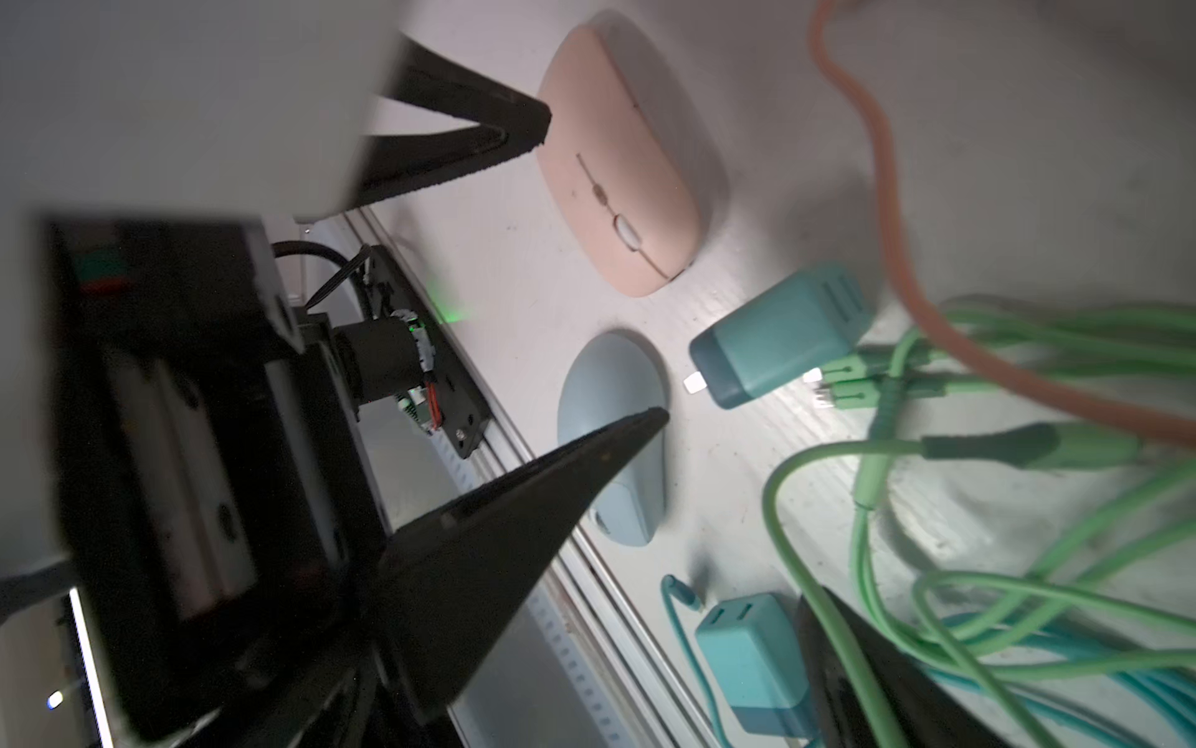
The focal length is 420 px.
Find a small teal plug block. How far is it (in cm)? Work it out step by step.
Location: (807, 320)
Endpoints: (760, 295), (802, 373)
Size in the image = √((802 - 760)² + (373 - 295)²) = 89 px
True size ≈ 2.3 cm
Distance from the camera = focal length × true size / size in the image = 420 × 2.3 / 89 = 10.9 cm
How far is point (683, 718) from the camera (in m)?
0.263
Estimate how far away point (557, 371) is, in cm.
25.5
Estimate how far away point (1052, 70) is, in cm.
9.7
